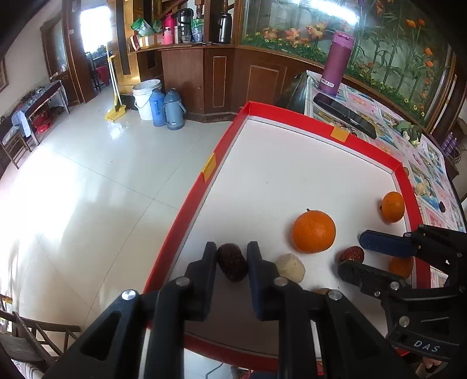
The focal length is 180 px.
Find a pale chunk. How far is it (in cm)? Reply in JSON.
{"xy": [290, 268], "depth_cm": 10.0}
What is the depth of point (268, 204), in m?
0.153
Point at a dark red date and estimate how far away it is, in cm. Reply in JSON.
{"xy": [231, 262], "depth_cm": 10.7}
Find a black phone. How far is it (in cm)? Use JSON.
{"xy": [344, 114], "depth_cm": 30.2}
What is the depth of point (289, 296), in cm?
6.7
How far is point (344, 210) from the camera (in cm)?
15.5
